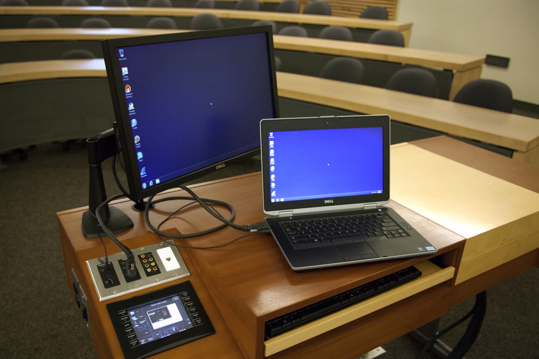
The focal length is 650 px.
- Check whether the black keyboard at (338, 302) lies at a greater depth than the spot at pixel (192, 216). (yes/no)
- No.
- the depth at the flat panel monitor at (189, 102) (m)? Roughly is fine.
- Approx. 1.52 meters.
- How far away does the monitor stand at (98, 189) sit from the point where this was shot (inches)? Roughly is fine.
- Approx. 63 inches.
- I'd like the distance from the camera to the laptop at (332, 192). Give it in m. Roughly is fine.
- Approx. 1.59 meters.
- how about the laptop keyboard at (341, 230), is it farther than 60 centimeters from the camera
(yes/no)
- Yes.
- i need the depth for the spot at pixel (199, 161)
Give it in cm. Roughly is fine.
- Approx. 158 centimeters.
